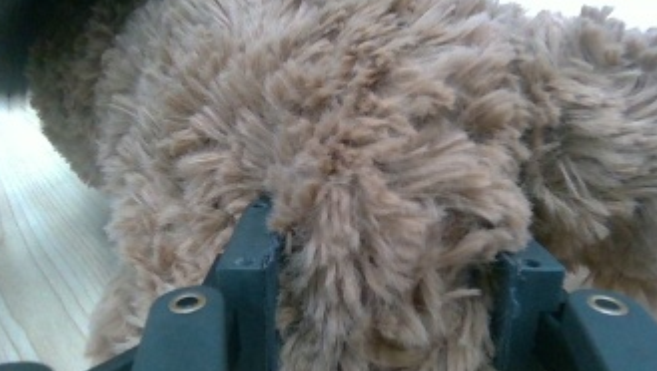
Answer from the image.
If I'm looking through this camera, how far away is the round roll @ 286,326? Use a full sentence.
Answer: I can't spot any round roll.
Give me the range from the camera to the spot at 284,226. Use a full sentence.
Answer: The spot at 284,226 sits 7.6 centimeters from the camera.
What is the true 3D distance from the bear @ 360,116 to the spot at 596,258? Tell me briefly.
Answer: Straight-line distance, the bear @ 360,116 to the spot at 596,258: 5.9 centimeters.
